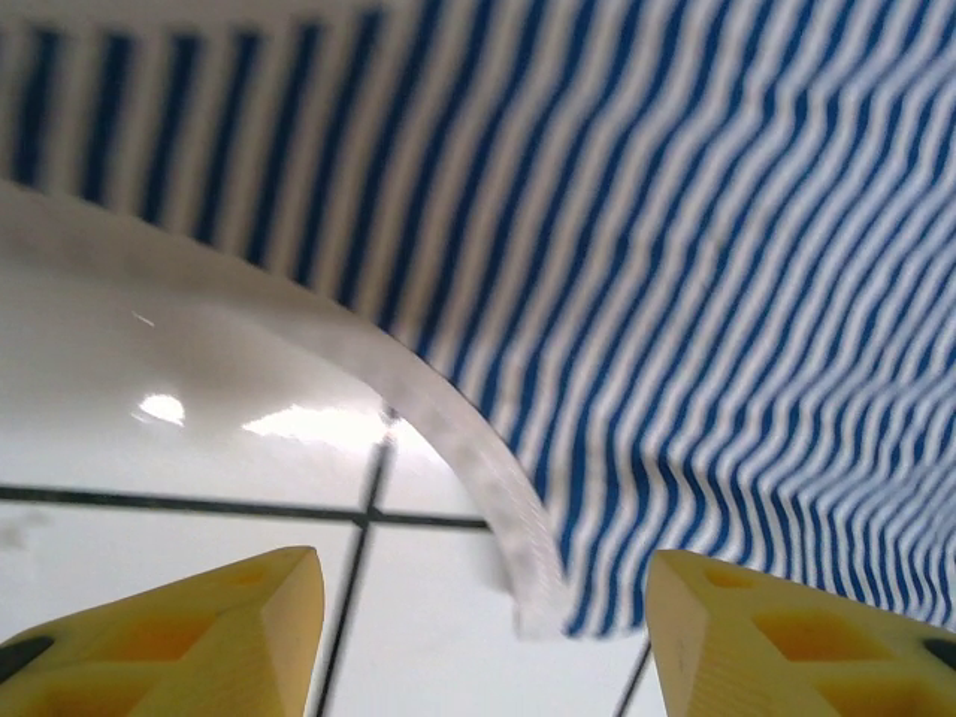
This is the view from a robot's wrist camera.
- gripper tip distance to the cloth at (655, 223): 3 in.
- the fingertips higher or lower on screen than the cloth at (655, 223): Lower.
